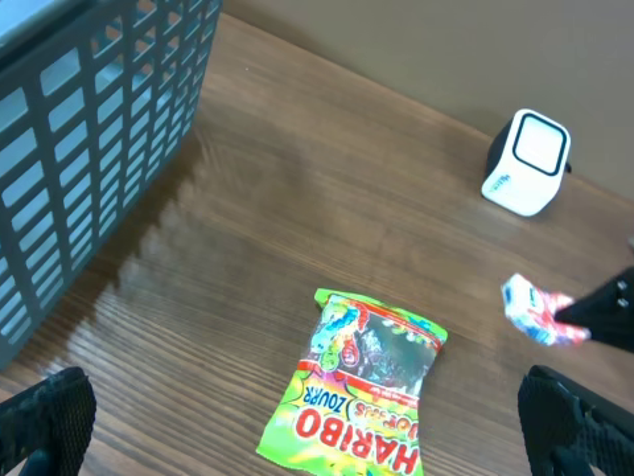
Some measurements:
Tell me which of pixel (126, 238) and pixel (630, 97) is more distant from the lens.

pixel (630, 97)

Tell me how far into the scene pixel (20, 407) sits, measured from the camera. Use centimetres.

7.3 cm

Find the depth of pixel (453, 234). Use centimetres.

55.4 cm

